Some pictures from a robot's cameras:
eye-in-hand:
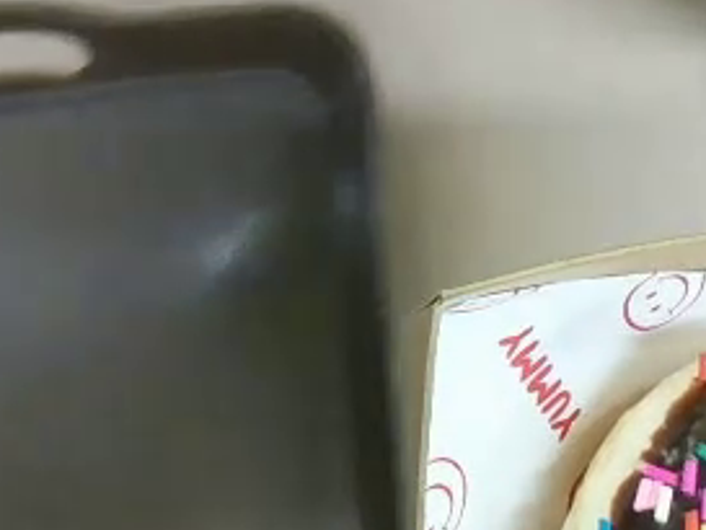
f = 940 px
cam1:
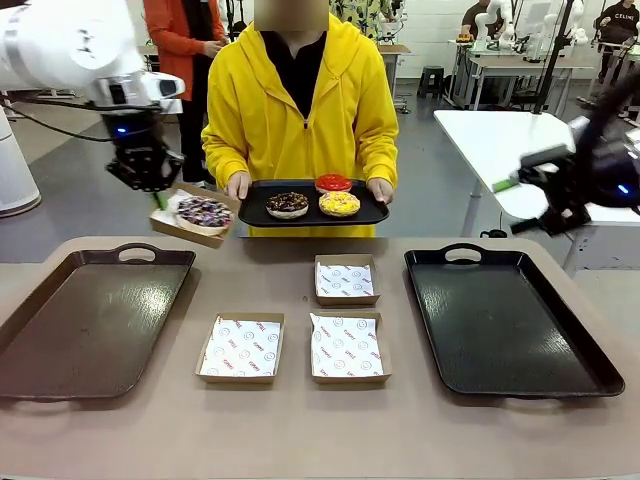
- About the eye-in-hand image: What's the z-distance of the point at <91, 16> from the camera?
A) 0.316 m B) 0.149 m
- A)
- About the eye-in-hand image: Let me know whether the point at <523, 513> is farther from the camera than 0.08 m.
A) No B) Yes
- B)
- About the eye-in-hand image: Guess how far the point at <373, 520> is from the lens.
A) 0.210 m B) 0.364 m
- B)
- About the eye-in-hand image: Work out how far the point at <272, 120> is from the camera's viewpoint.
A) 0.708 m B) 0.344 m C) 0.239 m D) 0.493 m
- B)
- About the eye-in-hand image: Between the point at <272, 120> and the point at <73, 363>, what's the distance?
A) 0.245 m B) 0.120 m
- B)
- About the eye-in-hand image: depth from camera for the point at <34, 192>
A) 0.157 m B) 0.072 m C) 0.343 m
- C)
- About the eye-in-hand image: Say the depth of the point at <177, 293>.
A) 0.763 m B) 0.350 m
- B)
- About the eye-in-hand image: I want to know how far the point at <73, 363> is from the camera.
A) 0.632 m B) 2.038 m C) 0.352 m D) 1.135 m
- C)
